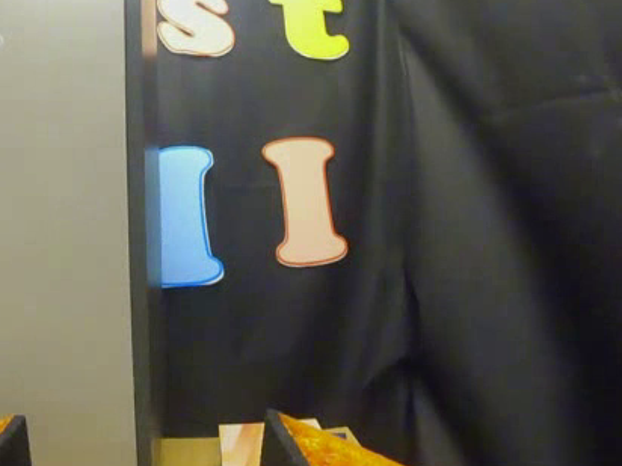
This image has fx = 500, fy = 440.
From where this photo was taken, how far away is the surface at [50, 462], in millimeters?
The surface at [50, 462] sits about 385 millimeters away.
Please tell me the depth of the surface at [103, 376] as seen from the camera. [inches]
Close to 15.9 inches.
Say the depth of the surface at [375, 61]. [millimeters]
It's 1146 millimeters away.
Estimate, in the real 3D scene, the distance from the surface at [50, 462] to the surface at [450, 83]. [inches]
Approximately 40.9 inches.
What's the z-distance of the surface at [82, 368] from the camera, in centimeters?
I'd say 39.4 centimeters.
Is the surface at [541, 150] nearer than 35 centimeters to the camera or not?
nope
